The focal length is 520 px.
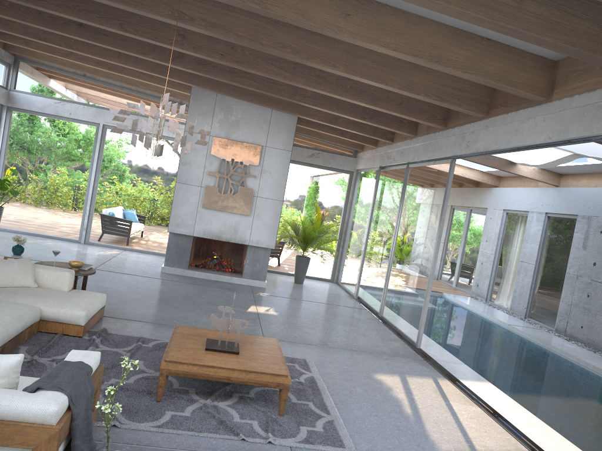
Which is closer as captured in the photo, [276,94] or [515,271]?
[276,94]

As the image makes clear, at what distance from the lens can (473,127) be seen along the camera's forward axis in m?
6.47

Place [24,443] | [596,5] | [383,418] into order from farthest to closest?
[383,418], [596,5], [24,443]

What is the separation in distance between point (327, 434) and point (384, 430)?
574 millimetres

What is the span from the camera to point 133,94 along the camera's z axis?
37.9 feet

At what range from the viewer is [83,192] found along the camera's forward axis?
1156 cm

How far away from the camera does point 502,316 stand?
11.7m

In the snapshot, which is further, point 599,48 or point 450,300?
point 450,300

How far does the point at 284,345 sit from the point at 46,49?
733 centimetres

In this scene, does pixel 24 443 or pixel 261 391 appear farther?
pixel 261 391

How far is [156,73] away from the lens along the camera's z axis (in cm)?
895

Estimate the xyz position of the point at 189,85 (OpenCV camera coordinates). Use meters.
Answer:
(-2.16, -2.71, 10.09)

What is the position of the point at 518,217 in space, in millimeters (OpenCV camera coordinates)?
(5435, -199, 13045)

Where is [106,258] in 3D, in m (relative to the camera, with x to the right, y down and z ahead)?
(-3.81, 0.65, 10.19)

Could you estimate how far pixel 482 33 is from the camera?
15.7ft

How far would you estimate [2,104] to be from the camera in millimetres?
11103

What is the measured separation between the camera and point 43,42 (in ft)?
28.6

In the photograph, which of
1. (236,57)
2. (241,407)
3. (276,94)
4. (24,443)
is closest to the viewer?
(24,443)

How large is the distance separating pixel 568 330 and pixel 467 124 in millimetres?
6044

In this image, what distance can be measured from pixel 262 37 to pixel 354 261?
6.40m

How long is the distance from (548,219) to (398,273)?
17.0 ft

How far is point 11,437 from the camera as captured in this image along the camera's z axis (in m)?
2.61

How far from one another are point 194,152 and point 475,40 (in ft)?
20.0
